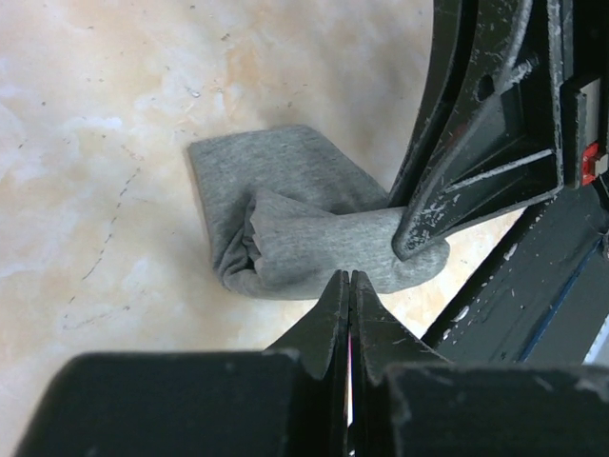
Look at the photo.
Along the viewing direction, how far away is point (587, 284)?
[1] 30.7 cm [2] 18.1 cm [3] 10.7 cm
1
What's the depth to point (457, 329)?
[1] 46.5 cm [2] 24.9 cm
2
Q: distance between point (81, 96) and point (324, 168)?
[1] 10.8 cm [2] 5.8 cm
1
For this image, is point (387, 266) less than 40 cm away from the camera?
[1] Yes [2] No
1
